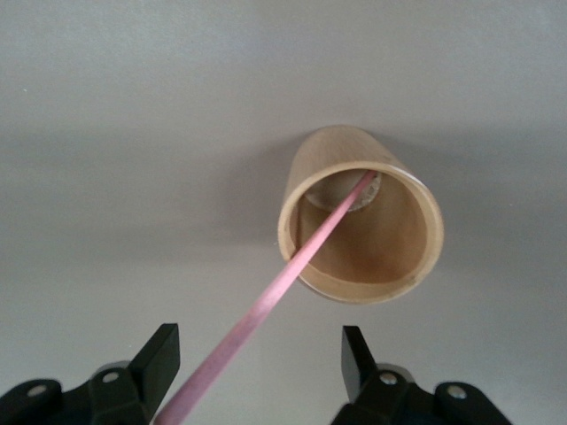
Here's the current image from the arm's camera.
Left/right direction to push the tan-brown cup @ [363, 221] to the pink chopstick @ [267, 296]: left.
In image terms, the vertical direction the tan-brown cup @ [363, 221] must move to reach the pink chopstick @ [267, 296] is down.
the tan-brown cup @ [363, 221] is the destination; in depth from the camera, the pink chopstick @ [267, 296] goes farther
